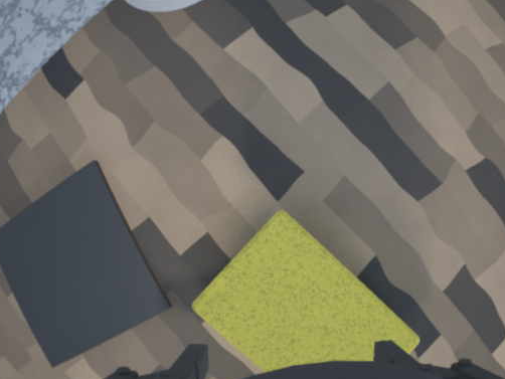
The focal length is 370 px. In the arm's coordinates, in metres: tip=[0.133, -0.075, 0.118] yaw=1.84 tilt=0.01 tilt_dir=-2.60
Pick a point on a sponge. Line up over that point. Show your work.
Sponge: at (297, 303)
Going straight down, the gripper lands at: (286, 326)
Gap right in the image: about 0.005 m
Gap up in the image: about 0.012 m
Image right, in the arm's axes = (cos(yaw), sin(yaw)) = (cos(1.84), sin(1.84)) = (-0.266, 0.964)
Image up, in the arm's axes = (-sin(yaw), cos(yaw)) = (-0.964, -0.266)
Move = gap right * image right + gap up * image up = 0.005 * (-0.266, 0.964) + 0.012 * (-0.964, -0.266) = (-0.013, 0.002) m
Target = tip + move = (0.133, -0.075) + (-0.013, 0.002) = (0.120, -0.073) m
Distance to move = sqrt((-0.013)^2 + 0.002^2) = 0.013 m
Lined up before moving (within 0.02 m)? 0.013 < 0.02, so yes
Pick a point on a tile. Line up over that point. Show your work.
Tile: at (77, 267)
Going straight down, the gripper lands at: (286, 326)
Gap right in the image: about -0.134 m
Gap up in the image: about 0.023 m
Image right, in the arm's axes = (cos(yaw), sin(yaw)) = (cos(1.84), sin(1.84)) = (-0.266, 0.964)
Image up, in the arm's axes = (-sin(yaw), cos(yaw)) = (-0.964, -0.266)
Move = gap right * image right + gap up * image up = -0.134 * (-0.266, 0.964) + 0.023 * (-0.964, -0.266) = (0.013, -0.135) m
Target = tip + move = (0.133, -0.075) + (0.013, -0.135) = (0.146, -0.210) m
Distance to move = sqrt(0.013^2 + (-0.135)^2) = 0.136 m
Lined up before moving (within 0.02 m)? 0.136 >= 0.02, so no
